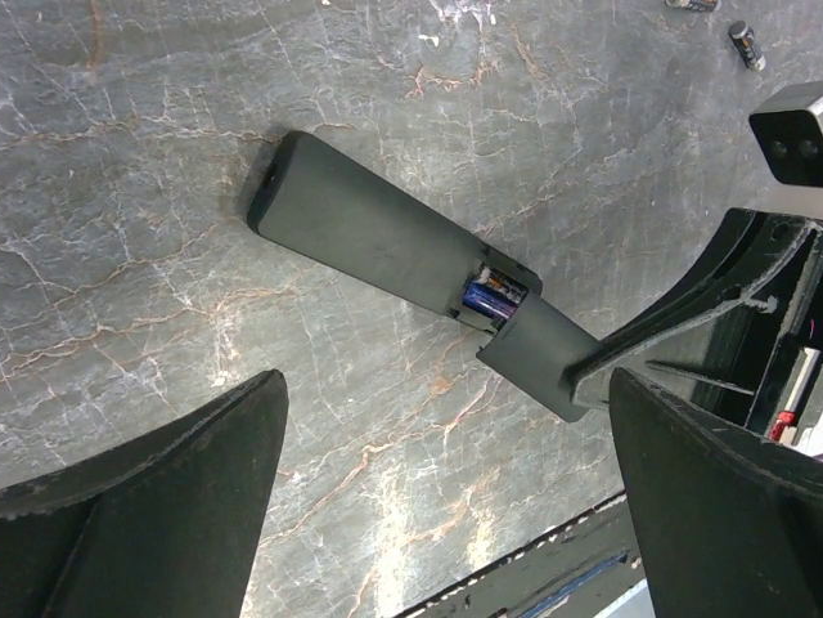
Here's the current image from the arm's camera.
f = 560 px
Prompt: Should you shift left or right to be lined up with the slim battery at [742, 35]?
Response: right

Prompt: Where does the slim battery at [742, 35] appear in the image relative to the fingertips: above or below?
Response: above

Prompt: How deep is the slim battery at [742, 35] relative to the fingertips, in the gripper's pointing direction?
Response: around 26.5 centimeters

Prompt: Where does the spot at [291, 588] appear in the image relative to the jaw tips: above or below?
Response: below

